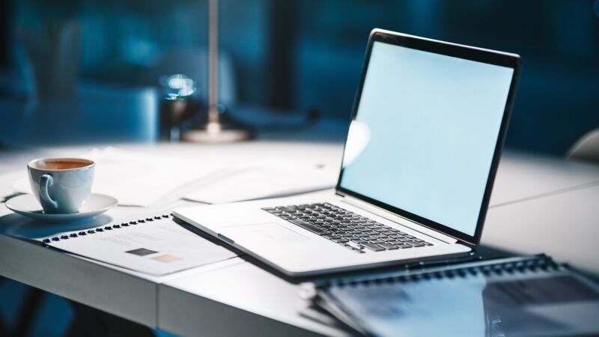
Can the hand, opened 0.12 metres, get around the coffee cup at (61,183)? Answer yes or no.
Yes.
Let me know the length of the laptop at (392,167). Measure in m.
Approximately 0.43 metres.
